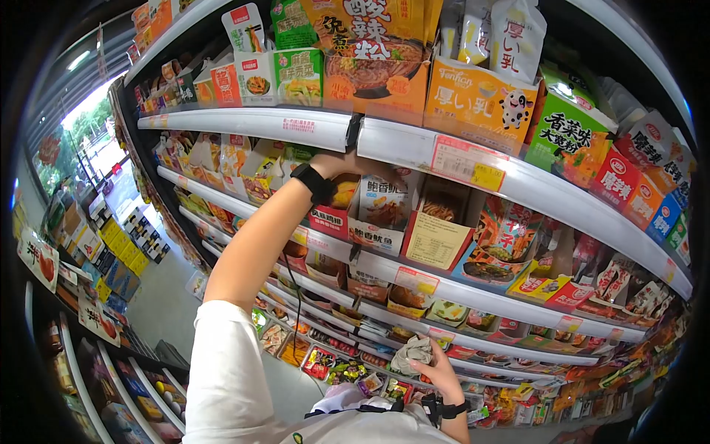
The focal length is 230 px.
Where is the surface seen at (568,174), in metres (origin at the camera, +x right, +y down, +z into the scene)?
(0.202, -0.046, 0.147)

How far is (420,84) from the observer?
0.564 feet

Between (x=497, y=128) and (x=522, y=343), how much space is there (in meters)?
0.550

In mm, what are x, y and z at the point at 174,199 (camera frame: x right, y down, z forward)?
(-846, -104, 775)

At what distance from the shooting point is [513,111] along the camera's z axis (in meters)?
0.145

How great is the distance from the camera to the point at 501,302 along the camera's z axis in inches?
12.33

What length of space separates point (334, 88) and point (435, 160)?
0.126 metres

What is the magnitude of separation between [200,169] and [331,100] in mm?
447

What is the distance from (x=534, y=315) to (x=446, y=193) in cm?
29.1

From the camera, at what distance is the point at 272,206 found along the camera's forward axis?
0.828ft

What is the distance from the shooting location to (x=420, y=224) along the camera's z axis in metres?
0.294

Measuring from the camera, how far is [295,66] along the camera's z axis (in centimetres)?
20.6

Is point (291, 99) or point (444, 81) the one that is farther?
point (291, 99)

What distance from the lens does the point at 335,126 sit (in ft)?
0.721

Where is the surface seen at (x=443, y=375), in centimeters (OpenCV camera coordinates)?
(15.6, 28.7, 33.4)

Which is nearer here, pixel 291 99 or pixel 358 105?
pixel 358 105

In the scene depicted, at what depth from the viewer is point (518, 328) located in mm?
427

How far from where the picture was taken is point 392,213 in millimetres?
375

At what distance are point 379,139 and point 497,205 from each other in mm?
197

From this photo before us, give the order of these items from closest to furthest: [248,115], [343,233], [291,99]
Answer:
[291,99]
[248,115]
[343,233]

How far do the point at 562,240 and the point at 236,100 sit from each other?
1.880 ft

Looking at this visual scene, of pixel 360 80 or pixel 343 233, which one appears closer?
pixel 360 80

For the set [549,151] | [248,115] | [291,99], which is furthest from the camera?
[248,115]
